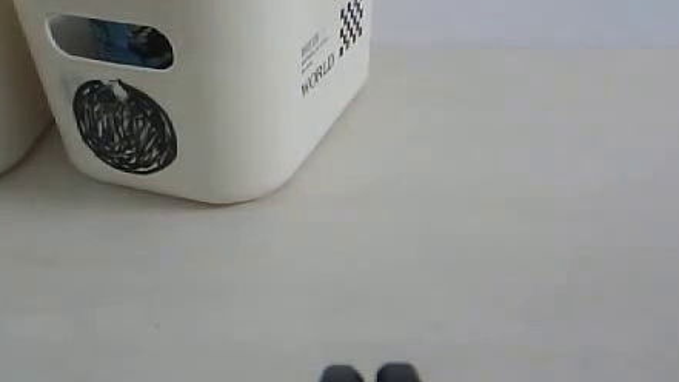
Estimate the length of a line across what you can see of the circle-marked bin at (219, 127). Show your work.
Actual size ≈ 23.0 cm
Edge pixels: (30, 40), (368, 40)
Size in pixels = 368 - 30 = 338 px
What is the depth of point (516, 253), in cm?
43.0
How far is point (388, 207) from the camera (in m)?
0.468
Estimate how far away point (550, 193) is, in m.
0.480
